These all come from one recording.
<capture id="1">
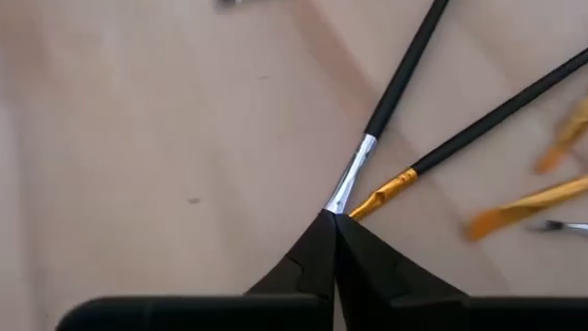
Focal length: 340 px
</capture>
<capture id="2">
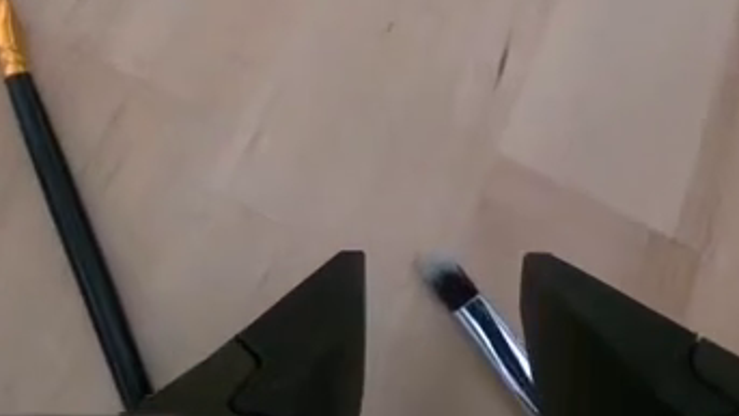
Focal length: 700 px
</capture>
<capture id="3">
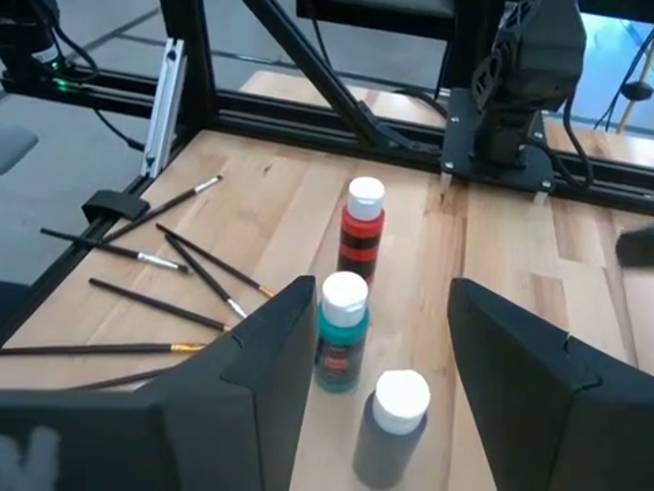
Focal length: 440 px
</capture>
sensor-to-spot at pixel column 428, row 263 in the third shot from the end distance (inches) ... 3.9
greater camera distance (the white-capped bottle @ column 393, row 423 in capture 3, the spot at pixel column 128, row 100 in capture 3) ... spot at pixel column 128, row 100 in capture 3
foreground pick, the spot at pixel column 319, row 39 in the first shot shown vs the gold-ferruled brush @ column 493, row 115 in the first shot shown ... gold-ferruled brush @ column 493, row 115 in the first shot shown
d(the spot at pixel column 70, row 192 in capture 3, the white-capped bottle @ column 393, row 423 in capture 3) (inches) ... 72.9
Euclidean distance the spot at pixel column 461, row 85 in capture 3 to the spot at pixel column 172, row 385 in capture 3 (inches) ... 33.5
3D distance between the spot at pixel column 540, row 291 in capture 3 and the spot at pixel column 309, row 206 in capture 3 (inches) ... 9.5
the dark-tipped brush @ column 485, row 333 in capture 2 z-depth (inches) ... 4.8
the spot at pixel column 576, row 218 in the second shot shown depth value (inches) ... 5.2
